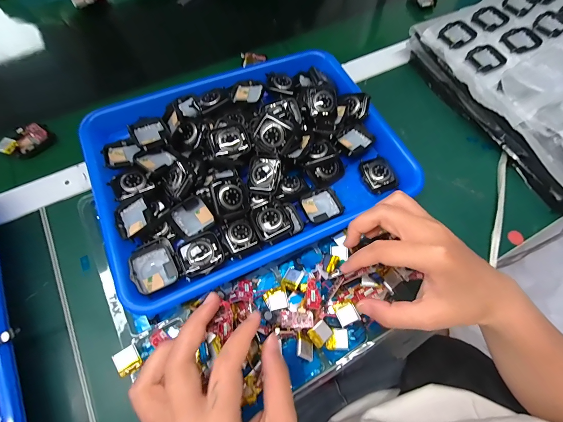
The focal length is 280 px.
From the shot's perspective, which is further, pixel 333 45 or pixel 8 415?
pixel 333 45

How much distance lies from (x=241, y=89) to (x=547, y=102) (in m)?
0.351

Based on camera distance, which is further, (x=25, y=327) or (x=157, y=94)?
(x=157, y=94)

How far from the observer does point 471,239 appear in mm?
334

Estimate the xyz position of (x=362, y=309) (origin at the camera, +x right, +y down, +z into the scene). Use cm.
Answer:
(6.7, 8.2, 23.4)

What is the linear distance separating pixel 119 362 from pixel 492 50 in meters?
0.547

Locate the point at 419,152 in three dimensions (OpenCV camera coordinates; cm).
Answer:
(20.0, -8.6, 41.2)

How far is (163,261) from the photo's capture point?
10.71 inches

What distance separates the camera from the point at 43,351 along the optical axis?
261mm

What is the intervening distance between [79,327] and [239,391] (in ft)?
0.681

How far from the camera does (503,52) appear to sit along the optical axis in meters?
0.361

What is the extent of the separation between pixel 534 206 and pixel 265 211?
323 mm

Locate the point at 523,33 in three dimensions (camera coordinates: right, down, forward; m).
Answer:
(0.317, -0.233, 0.370)

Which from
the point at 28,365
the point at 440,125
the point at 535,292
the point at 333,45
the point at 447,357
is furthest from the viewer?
the point at 333,45

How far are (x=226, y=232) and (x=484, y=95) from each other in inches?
13.88

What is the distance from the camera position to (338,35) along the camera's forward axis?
62.01 inches

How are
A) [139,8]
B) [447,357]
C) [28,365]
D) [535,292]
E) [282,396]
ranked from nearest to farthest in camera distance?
[282,396], [28,365], [447,357], [535,292], [139,8]

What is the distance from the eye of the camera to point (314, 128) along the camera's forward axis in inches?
12.90

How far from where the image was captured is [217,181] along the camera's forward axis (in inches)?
11.09

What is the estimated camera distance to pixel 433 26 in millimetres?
383

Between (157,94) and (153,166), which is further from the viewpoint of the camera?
(157,94)

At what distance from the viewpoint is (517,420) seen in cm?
23.2

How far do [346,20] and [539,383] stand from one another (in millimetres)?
1746
